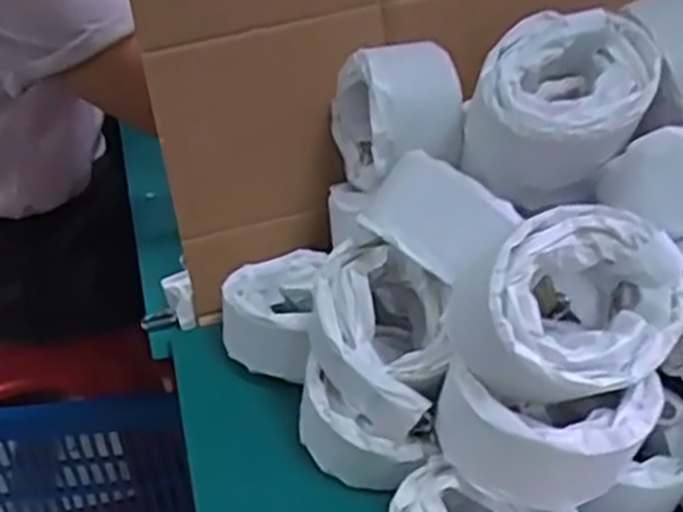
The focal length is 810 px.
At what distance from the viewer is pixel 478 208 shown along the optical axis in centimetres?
44.4

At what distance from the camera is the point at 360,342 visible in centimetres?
44.5

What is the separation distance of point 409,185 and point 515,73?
8.1cm

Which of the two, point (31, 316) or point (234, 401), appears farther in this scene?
point (31, 316)

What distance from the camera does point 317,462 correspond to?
0.499 meters

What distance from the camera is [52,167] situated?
80.8cm

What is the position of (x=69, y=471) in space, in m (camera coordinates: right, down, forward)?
(-0.358, 0.285, 1.023)

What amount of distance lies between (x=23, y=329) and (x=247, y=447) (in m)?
0.514

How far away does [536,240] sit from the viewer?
0.385 m

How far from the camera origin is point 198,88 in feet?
1.730

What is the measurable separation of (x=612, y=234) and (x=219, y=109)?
10.60 inches

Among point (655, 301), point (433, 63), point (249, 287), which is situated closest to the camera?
point (655, 301)

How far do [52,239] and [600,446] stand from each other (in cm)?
66.6

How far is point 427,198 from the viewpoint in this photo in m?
0.449

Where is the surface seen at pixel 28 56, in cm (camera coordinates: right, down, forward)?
(-27.3, -17.5, 68.5)

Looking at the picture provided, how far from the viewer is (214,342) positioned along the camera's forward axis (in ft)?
1.934

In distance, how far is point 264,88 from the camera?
54.9 centimetres

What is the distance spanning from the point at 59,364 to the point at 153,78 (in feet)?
1.945

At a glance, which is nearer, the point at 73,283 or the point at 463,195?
the point at 463,195

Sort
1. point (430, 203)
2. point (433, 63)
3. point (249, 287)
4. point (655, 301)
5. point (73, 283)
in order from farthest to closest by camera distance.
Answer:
point (73, 283) → point (249, 287) → point (433, 63) → point (430, 203) → point (655, 301)

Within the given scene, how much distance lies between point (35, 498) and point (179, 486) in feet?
0.770

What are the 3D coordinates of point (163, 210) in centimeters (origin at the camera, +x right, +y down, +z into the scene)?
(-16.5, -4.3, 73.8)
